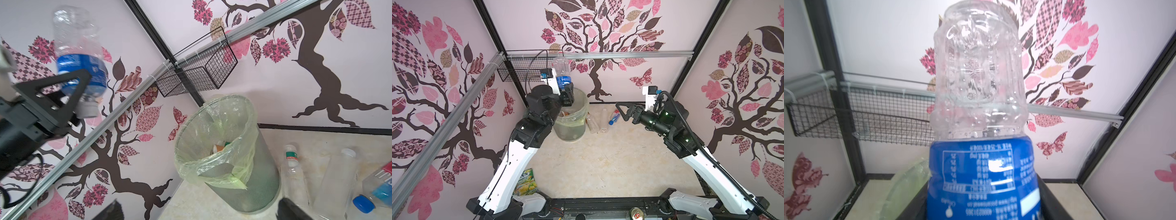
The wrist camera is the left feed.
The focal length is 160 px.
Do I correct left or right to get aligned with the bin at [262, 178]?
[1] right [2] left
[1]
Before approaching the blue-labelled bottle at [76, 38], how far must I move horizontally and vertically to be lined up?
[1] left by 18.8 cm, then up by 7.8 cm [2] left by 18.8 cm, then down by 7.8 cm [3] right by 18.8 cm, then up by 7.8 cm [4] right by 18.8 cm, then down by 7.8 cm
[1]
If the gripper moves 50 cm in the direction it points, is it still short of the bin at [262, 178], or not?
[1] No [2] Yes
[1]
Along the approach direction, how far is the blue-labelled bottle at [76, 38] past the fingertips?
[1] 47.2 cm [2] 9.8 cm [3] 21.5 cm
[3]
